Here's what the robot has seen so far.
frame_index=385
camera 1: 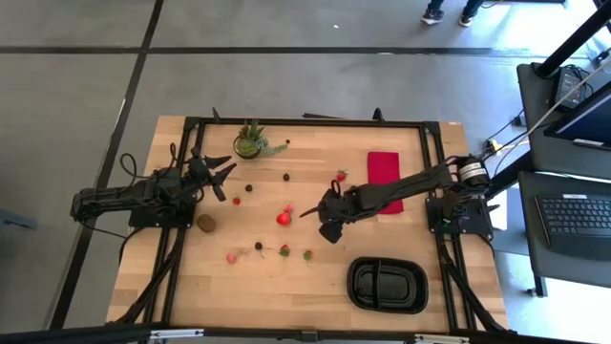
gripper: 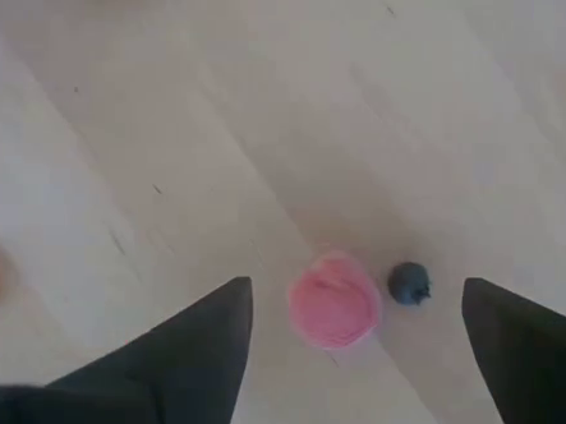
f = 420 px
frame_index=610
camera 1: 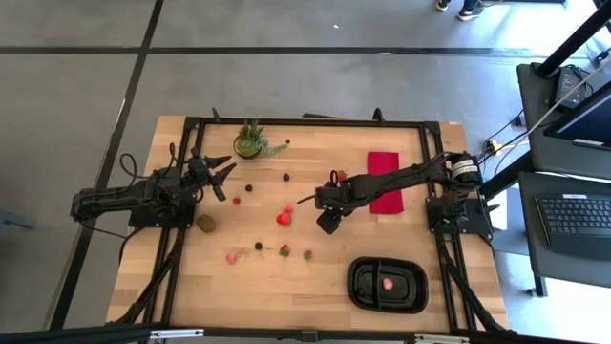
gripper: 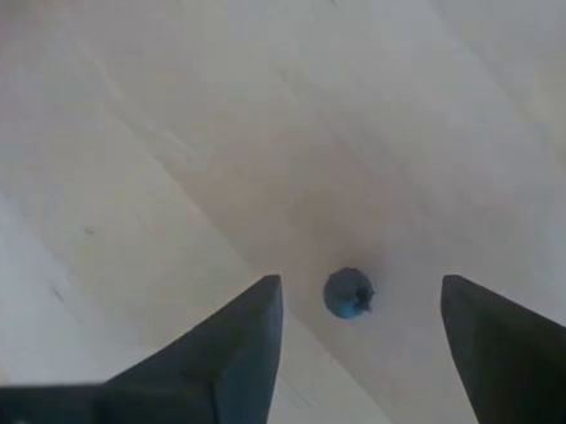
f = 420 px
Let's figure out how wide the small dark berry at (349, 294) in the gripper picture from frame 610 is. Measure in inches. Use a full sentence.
A grasp on the small dark berry at (349, 294) in the gripper picture from frame 610 requires a jaw opening of about 0.6 inches.

